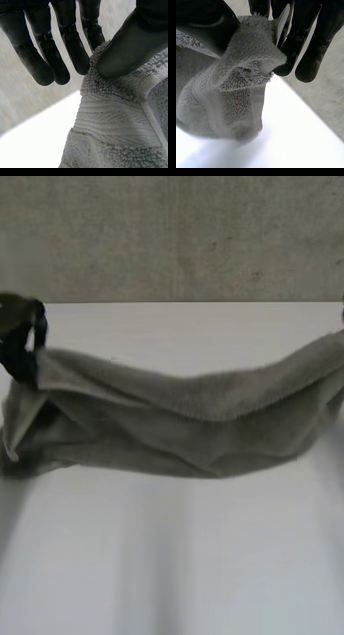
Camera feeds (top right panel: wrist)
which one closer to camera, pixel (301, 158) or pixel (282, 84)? pixel (301, 158)
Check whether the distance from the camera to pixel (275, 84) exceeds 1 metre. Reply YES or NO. NO
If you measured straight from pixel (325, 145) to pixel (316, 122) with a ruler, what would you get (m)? 0.110 metres
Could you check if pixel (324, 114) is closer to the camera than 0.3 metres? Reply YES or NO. NO
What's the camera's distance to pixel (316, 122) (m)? 0.616 metres
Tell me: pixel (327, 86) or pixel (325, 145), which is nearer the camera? pixel (325, 145)
